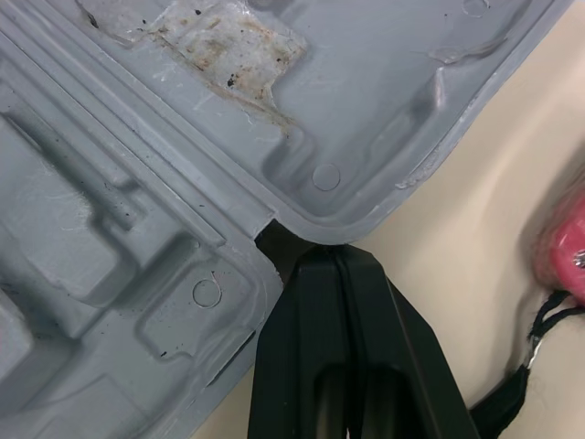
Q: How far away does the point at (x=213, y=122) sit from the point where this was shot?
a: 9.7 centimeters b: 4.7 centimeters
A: a
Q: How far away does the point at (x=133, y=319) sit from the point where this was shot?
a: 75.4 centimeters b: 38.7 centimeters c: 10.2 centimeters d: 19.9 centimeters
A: c
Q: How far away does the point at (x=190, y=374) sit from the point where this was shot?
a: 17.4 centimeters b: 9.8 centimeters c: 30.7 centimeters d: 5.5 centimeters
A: b
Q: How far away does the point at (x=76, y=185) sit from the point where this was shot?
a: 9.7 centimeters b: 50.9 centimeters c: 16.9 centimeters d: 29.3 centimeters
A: a
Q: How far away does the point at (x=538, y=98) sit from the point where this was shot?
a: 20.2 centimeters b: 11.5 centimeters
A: b
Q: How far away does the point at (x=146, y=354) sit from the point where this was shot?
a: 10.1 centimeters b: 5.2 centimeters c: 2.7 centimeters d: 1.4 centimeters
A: a
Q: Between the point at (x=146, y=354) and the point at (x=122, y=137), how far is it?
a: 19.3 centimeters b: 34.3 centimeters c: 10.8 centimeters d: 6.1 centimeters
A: d
